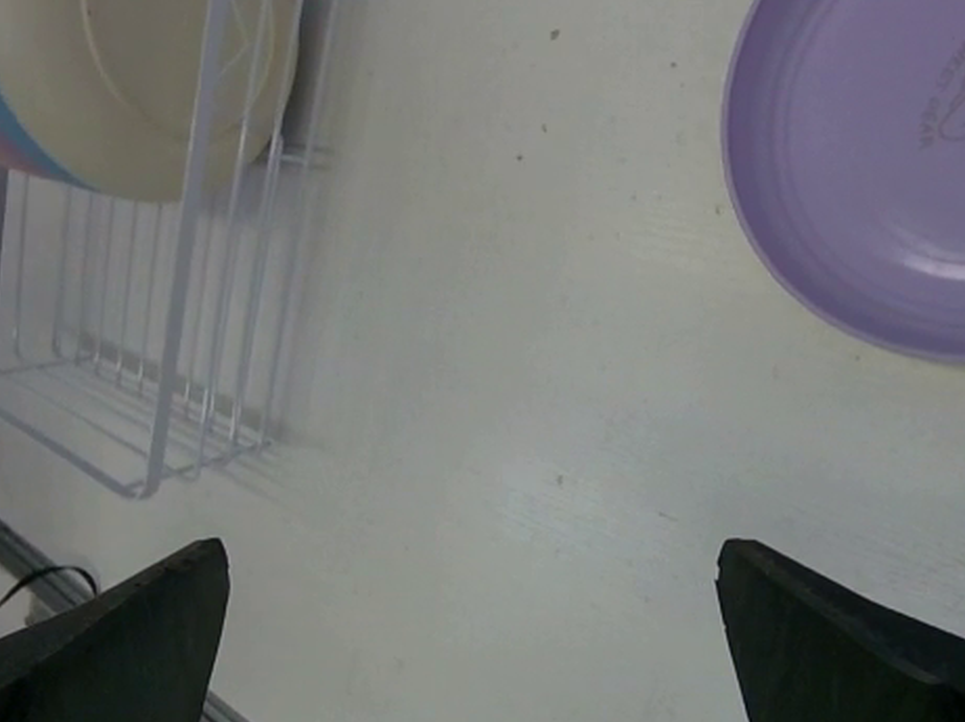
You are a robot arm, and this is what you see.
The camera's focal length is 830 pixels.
the lavender plate at <932, 105> left/right from fingers ... 18.0 cm right
end effector to the lavender plate at <932, 105> axial ... 22.2 cm
